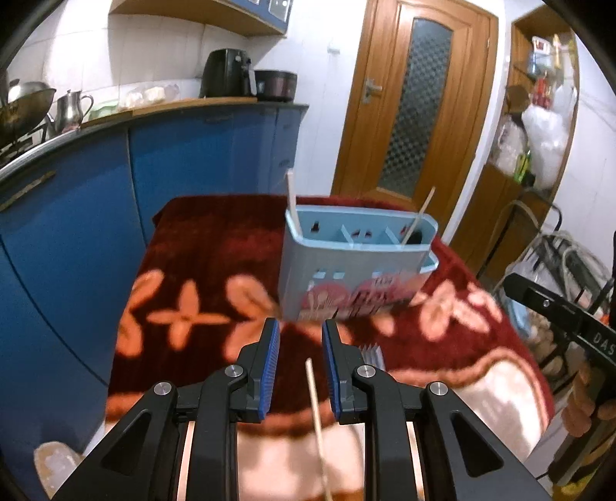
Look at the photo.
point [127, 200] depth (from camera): 0.467 m
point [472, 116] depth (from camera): 0.960 m
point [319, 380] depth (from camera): 0.206 m
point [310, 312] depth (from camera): 0.253 m
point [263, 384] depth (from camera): 0.075 m
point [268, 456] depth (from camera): 0.145 m
